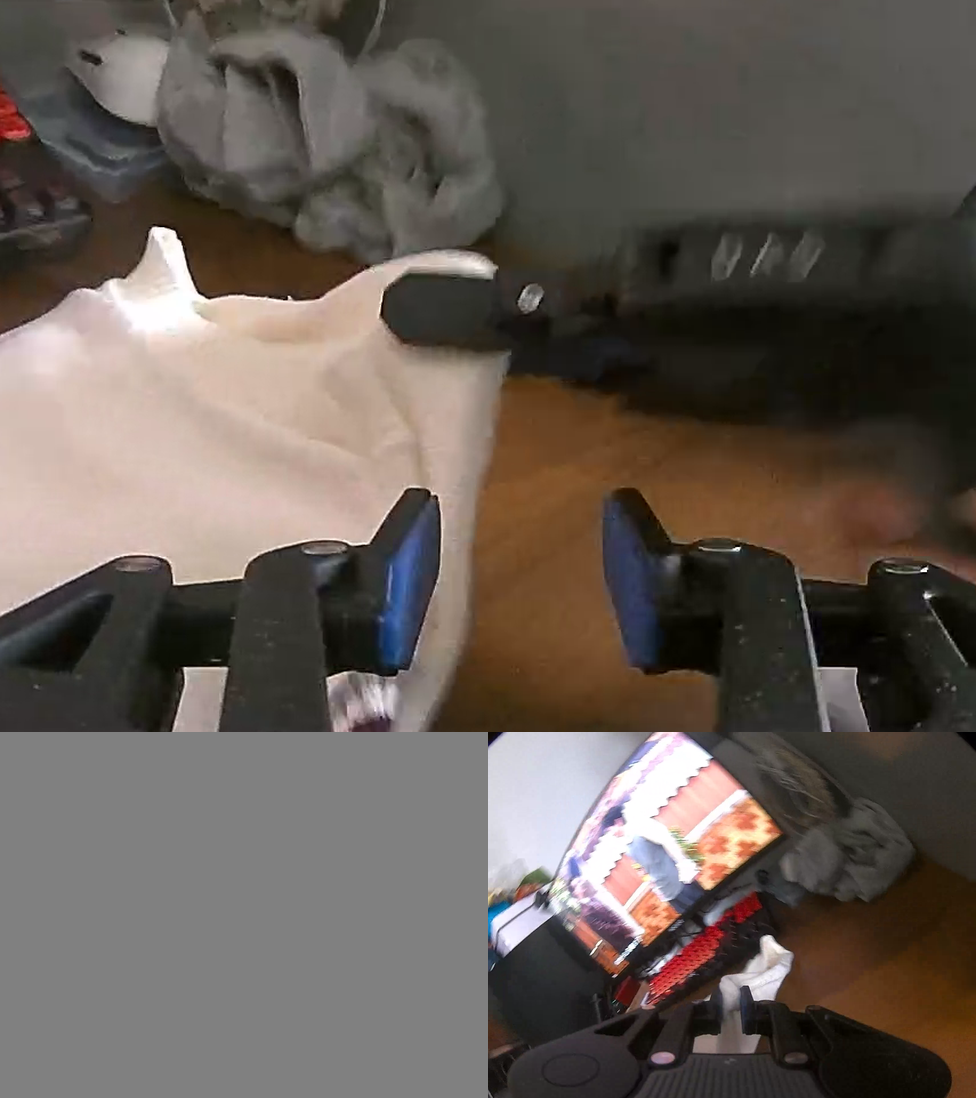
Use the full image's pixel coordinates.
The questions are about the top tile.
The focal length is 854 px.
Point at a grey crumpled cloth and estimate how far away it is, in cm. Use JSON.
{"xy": [336, 144], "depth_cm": 39.7}
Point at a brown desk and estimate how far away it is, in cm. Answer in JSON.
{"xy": [645, 464], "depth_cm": 33.5}
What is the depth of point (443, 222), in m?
0.43
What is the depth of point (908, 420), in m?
0.17
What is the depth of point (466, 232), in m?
0.45
